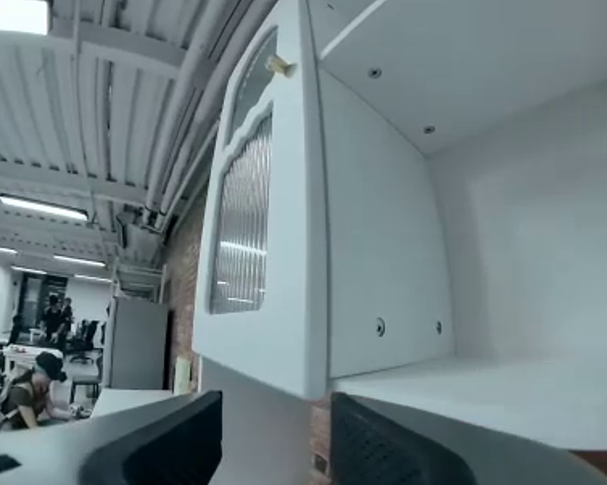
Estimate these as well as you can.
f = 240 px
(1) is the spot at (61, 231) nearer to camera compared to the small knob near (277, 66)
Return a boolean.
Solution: false
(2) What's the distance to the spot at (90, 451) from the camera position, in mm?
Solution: Maybe 31mm.
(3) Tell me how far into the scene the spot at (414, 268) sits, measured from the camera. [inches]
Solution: About 9.7in.
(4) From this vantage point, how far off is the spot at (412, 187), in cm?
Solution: Estimated at 30.1cm.
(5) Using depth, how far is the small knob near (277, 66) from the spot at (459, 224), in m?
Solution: Best guess: 0.303m.
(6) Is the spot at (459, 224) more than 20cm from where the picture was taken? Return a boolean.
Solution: true
